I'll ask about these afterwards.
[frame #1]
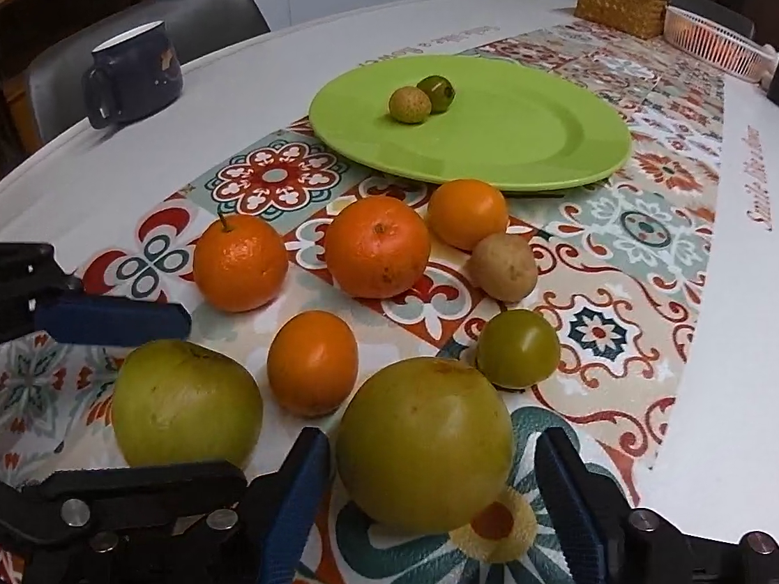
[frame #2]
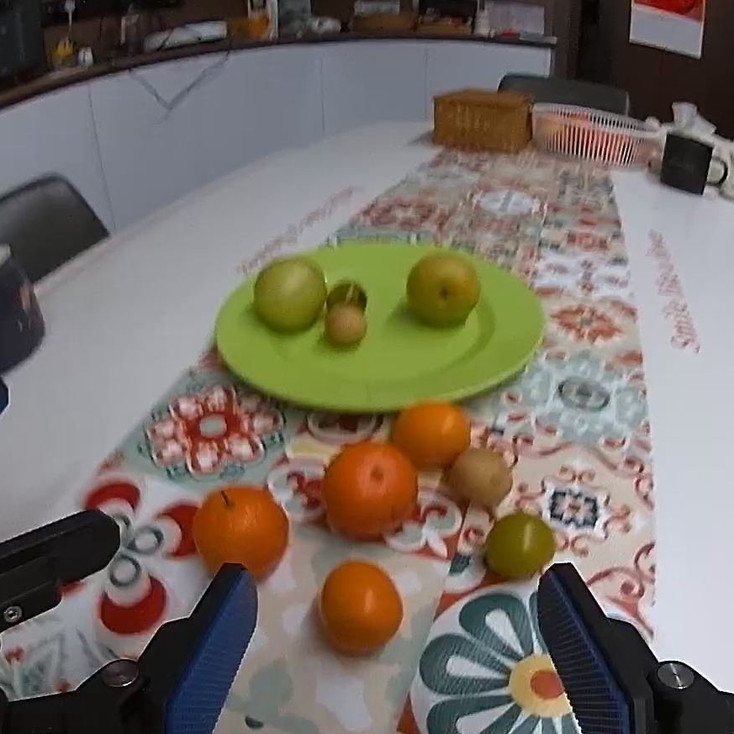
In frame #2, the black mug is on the right.
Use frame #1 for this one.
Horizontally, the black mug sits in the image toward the left.
